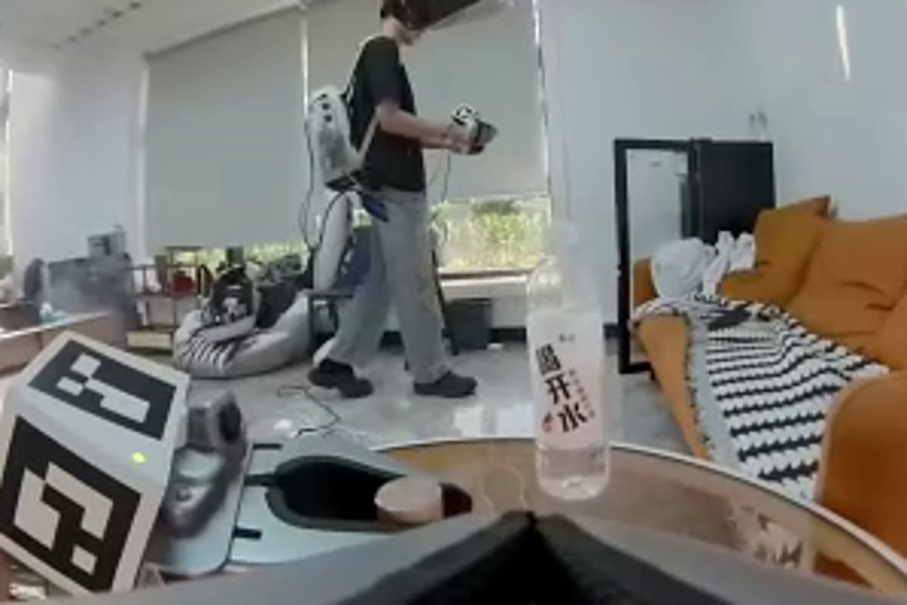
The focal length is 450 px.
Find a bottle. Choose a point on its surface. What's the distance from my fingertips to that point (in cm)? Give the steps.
Where the fingertips would meet: at (491, 499), depth ~ 10.7 cm
Bottle: at (564, 314), depth ~ 35.8 cm
Forward = object depth - fingertip depth = 35.8 - 10.7 = 25.1 cm
Right of the fingertips ~ 4.2 cm
Down from the fingertips ~ -3.0 cm
Distance = sqrt(forward**2 + right**2 + down**2) = sqrt(25.1**2 + 4.2**2 + (-3.0)**2) = 25.6 cm
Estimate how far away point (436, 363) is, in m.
2.227
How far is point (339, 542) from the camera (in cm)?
15.7
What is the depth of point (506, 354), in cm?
288.4
